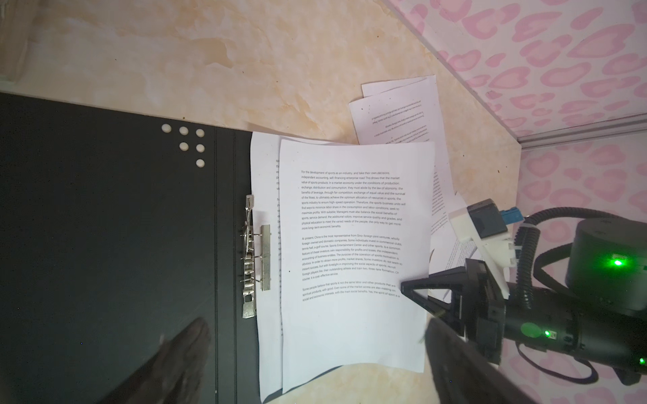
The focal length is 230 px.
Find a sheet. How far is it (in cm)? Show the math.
Pixel: (356, 192)
Edges: (355, 363), (356, 146)
Size in the image = √((356 - 355)² + (363 - 146)²) = 217 px
Actual size ≈ 30.8 cm
Distance from the camera = focal length · actual size / size in the image = 230 · 30.8 / 217 = 32.6 cm
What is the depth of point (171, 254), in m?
0.224
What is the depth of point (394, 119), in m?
0.393
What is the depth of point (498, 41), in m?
0.443
